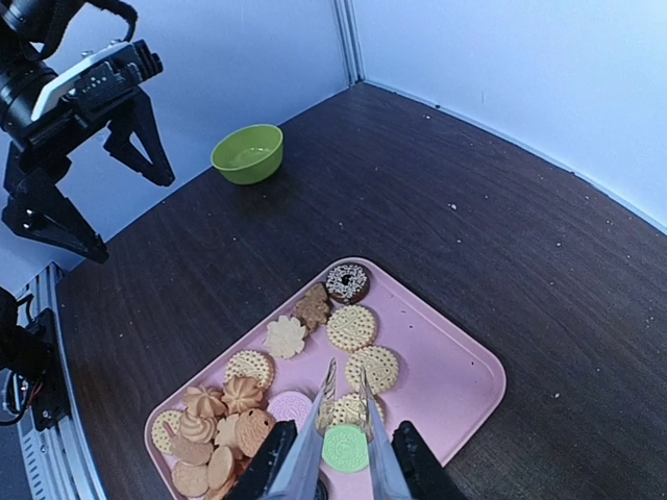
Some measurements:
Input: If a curtain were drawn across the photo starting from the left edge, would the pink tray at (450, 388) be hidden before the centre is?
Output: no
Input: Would pulling the pink tray at (450, 388) to the left bring it closer to the centre of the photo?
Output: yes
